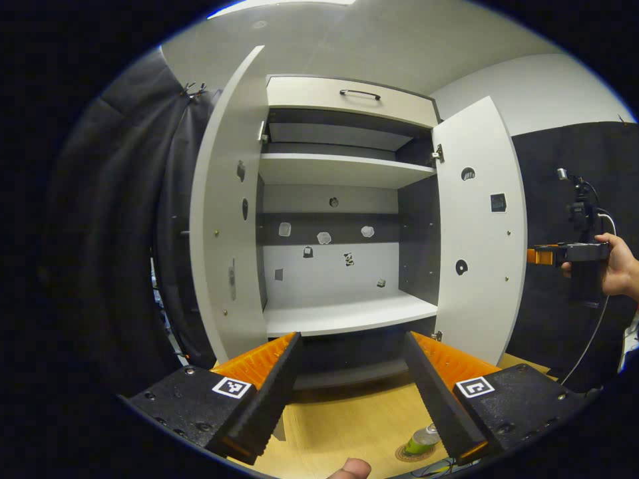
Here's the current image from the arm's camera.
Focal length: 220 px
How do the point at (534, 230) and the point at (512, 132) compare, which is closer to the camera? point at (534, 230)
what is distance between the point at (534, 230) and the point at (202, 245)
Report lengths in meters. 1.267
Need depth of the point at (315, 374) from the camera. Report lengths in meters. 0.466
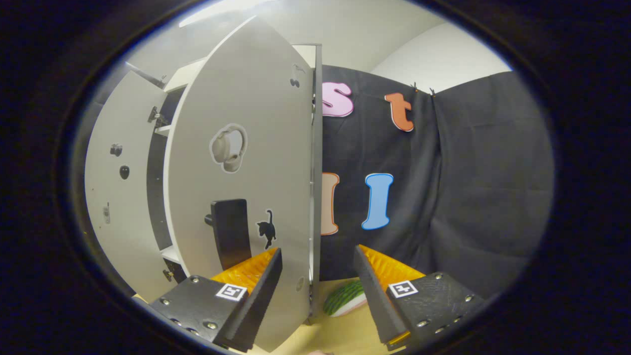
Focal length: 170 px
How do the point at (415, 188) and the watermelon-slice toy located at (345, 298) compare, which is closer to the camera? watermelon-slice toy located at (345, 298)
what is distance between the watermelon-slice toy located at (345, 298) and the point at (319, 68)
Report lengths in meters. 0.853
Need depth of the point at (390, 88) from the camera. Report lengths in meters. 0.743
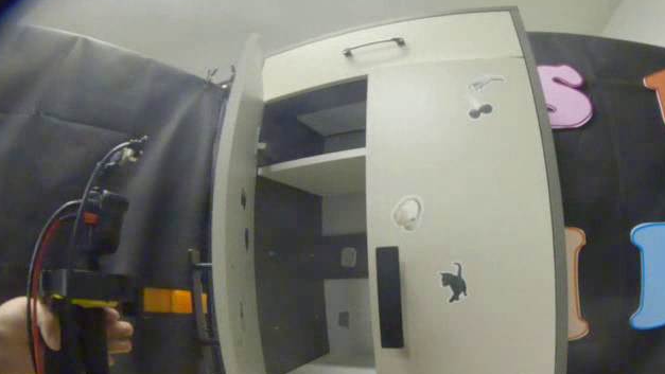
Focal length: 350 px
How do the point at (419, 38) and the point at (623, 78) compare, which is closer to the camera? point at (419, 38)
what is distance between the point at (364, 108) and the point at (268, 177)
Report lengths in meters. 0.254
Need depth of the point at (330, 315) from the camera. Report lengths in meters. 0.762
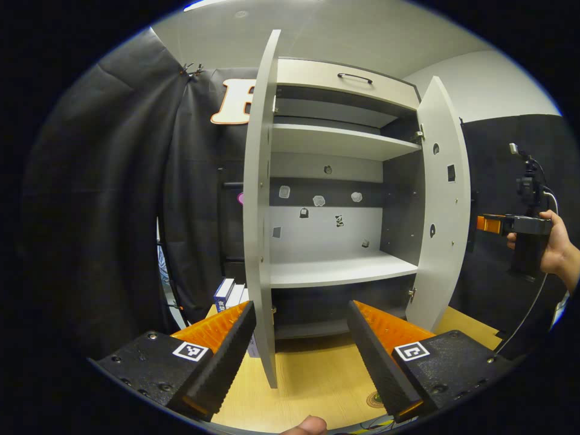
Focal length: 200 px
How do the white cabinet located at (334, 272) and the point at (173, 328) compare, which is closer to the camera? white cabinet located at (334, 272)
what is distance between the dark handle located at (355, 77) and the point at (292, 367)
Report lengths in meters. 1.003
Need depth of the dark handle located at (355, 77) from the camera. Report lengths in meters. 0.418
